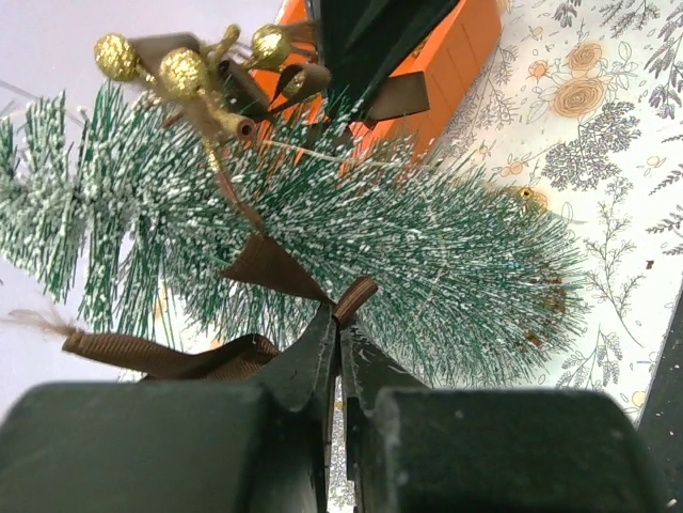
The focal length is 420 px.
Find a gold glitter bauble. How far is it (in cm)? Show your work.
Location: (117, 59)
Opposite edges: (116, 34), (116, 80)
Span in the image = 80 - 34 = 46 px
True span ≈ 1.3 cm
Distance from the camera = focal length * true span / span in the image = 420 * 1.3 / 46 = 11.9 cm
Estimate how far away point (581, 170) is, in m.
0.341
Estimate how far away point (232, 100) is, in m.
0.151
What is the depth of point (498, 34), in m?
0.420
